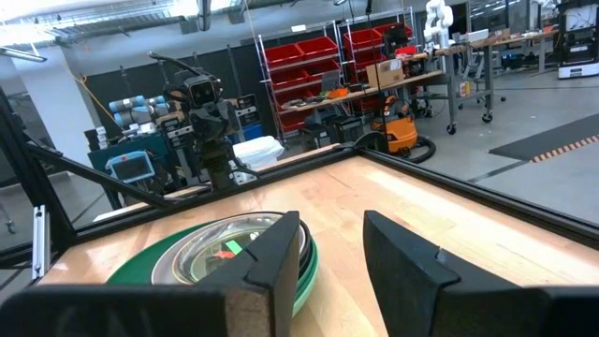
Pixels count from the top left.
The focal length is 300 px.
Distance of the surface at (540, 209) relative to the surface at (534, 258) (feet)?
0.3 feet
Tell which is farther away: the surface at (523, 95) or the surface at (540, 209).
The surface at (523, 95)
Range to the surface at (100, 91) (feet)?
13.2 feet
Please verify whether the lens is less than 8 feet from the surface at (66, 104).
No
